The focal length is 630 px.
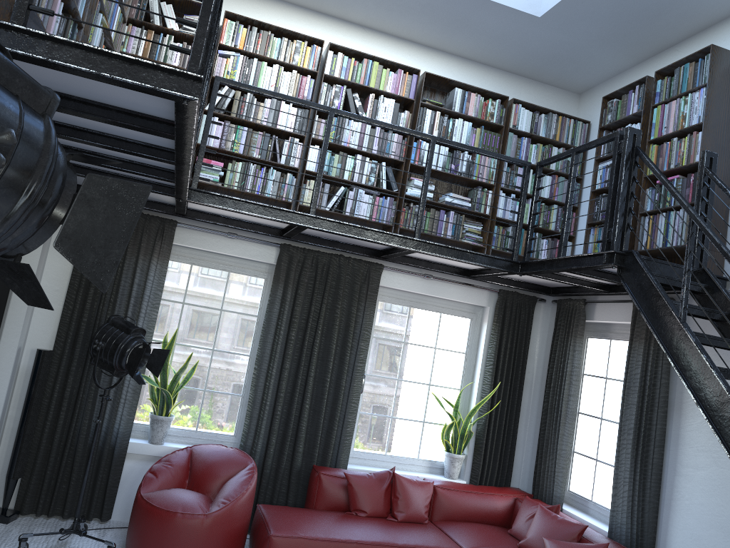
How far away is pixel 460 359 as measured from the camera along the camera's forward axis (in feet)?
19.7

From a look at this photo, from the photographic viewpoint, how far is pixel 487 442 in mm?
5724

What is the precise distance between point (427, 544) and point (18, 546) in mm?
2701

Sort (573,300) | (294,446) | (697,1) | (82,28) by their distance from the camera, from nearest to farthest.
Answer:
(82,28) < (697,1) < (294,446) < (573,300)

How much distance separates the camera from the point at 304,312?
5.39 meters

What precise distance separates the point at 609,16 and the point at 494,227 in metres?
1.95

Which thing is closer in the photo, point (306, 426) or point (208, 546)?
point (208, 546)

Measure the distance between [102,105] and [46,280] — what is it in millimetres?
2719

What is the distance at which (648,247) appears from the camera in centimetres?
465

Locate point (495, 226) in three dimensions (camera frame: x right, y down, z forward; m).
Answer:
(1.19, -0.20, 5.77)

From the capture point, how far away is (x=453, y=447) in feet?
18.9

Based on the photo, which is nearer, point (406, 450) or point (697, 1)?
point (697, 1)

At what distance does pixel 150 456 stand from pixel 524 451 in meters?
3.36

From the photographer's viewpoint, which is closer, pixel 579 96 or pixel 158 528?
pixel 158 528

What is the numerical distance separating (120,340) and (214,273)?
1.29 metres

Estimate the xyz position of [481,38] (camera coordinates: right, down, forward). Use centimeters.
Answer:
(105, -189, 570)

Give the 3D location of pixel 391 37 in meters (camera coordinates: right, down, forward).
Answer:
(0.25, -1.98, 5.93)

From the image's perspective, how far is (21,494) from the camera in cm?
468

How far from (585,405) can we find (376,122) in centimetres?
311

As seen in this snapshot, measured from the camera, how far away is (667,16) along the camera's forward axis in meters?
4.86

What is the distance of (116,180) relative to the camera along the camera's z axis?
111 centimetres

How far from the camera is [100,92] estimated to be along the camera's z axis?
257 centimetres

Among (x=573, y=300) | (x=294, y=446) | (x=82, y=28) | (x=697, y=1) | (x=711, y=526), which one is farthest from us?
(x=573, y=300)
